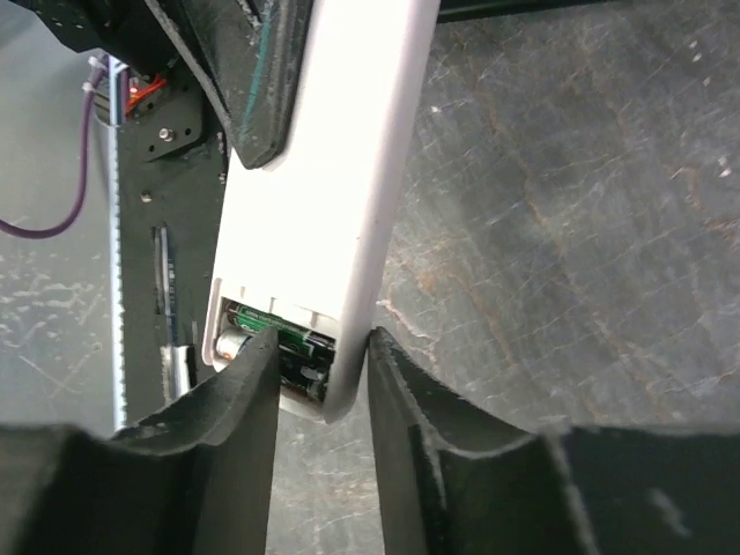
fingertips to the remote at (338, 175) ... 2 in.
